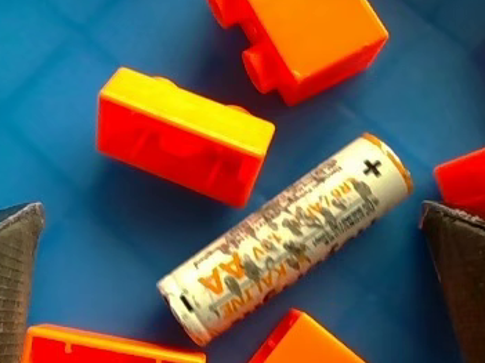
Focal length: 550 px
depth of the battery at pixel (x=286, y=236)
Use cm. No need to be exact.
10 cm
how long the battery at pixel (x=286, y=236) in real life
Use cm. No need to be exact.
5 cm
